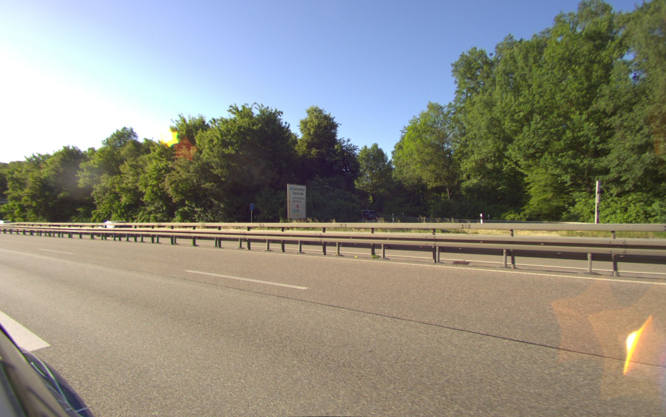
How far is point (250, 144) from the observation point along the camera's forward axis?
38.3m

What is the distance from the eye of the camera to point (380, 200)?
240ft

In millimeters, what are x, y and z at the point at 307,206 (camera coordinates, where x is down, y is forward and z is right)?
(-125, 36279, -2171)

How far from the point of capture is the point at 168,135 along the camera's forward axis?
156ft

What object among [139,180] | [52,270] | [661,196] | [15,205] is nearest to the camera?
[52,270]

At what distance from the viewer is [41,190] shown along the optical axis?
220ft

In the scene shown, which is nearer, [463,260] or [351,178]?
[463,260]

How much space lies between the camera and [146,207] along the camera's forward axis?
50.4 meters

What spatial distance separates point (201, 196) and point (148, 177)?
1324cm

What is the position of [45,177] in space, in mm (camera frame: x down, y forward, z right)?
(-5731, 67573, -55070)

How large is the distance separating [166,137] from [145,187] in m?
7.20

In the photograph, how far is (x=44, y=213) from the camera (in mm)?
69148

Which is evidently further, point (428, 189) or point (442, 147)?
point (428, 189)

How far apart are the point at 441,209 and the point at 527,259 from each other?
3509 centimetres

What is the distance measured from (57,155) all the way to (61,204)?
434 inches

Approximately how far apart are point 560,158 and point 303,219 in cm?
2403

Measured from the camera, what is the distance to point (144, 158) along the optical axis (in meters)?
55.7

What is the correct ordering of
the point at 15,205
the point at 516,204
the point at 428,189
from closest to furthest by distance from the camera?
1. the point at 516,204
2. the point at 428,189
3. the point at 15,205

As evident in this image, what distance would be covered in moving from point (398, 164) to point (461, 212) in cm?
2112

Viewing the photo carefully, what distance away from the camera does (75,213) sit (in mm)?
66206

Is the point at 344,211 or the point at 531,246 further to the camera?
the point at 344,211

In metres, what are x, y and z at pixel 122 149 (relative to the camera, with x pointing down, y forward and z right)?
(-10.69, 65.70, -39.00)

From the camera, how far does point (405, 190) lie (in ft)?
201
